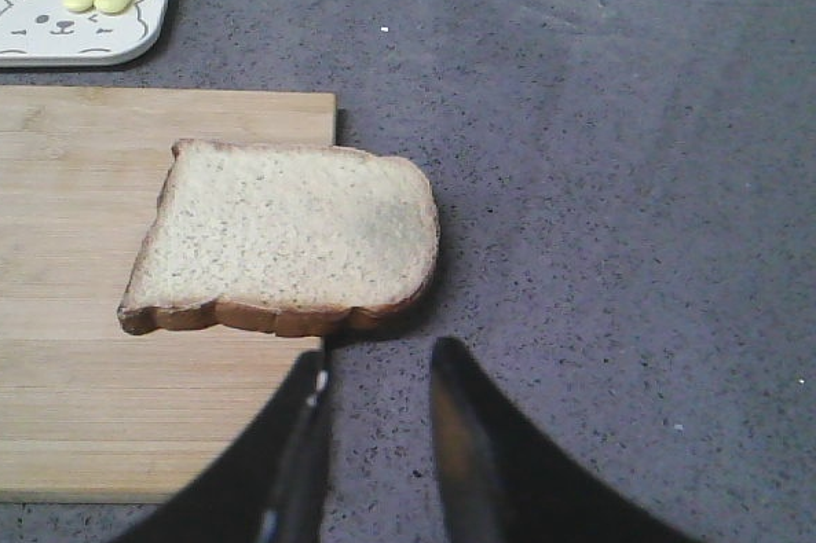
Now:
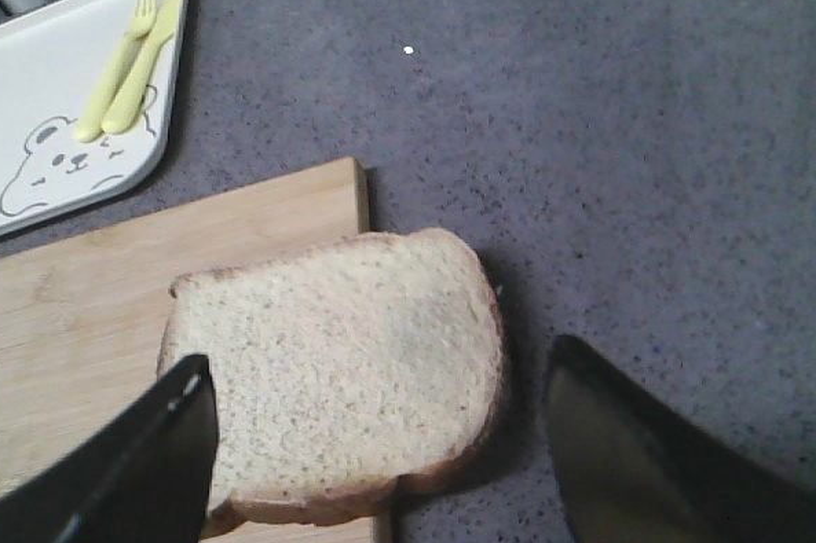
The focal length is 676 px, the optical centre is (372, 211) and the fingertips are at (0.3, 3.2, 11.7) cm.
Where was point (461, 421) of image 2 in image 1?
[402, 284]
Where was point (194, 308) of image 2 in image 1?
[194, 166]
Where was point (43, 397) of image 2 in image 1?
[29, 205]
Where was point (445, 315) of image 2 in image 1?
[400, 216]
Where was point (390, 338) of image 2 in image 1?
[357, 222]
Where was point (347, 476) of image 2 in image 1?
[314, 301]
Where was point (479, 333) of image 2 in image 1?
[423, 233]
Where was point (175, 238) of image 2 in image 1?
[167, 113]
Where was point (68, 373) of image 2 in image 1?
[55, 191]
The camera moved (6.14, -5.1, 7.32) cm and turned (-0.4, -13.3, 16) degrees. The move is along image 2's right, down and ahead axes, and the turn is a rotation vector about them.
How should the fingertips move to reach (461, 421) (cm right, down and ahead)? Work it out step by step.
In image 1: (402, 284)
Lens distortion: small
With the camera's turn undone = (402, 284) rotated by (0.4, 13.3, -16) degrees = (581, 248)
Shift in y = 248 - 421 = -173 px
Pixels from centre = 248 - 211 = 37 px
Depth = (focal length * move down - pixels from centre * move ahead) / shift = (676 * (-5.1) - 37 * 7.32) / (-173) = (-3447.6 - 270.84) / (-173) = -3718.44 / (-173) = 21.5 cm
Right of the camera = (x - centre x) * depth / focal length = (461 - 372) * 21.5 / 676 = 2.8 cm
Down from the camera = (y - centre y) * depth / focal length = (421 - 211) * 21.5 / 676 = 6.7 cm
From the fingertips = (right, down, depth) - fingertips = (2.8, 6.7, 21.5) - (0.3, 3.2, 11.7) = (2.5, 3.5, 9.8) cm
Between the fingers? no
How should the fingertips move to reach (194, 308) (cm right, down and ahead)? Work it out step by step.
In image 1: (194, 166)
Lens distortion: small
With the camera's turn undone = (194, 166) rotated by (0.4, 13.3, -16) degrees = (347, 191)
Shift in x = 347 - 194 = 153 px
Pixels from centre = 347 - 372 = -25 px
Depth = (focal length * move right - pixels from centre * move ahead) / shift = (676 * 6.14 - (-25) * 7.32) / 153 = (4150.64 - (-183)) / 153 = 4333.64 / 153 = 28.3 cm
Right of the camera = (x - centre x) * depth / focal length = (194 - 372) * 28.3 / 676 = -7.5 cm
Down from the camera = (y - centre y) * depth / focal length = (308 - 211) * 28.3 / 676 = 4.1 cm
From the fingertips = (right, down, depth) - fingertips = (-7.5, 4.1, 28.3) - (0.3, 3.2, 11.7) = (-7.8, 0.9, 16.6) cm
Between the fingers? no
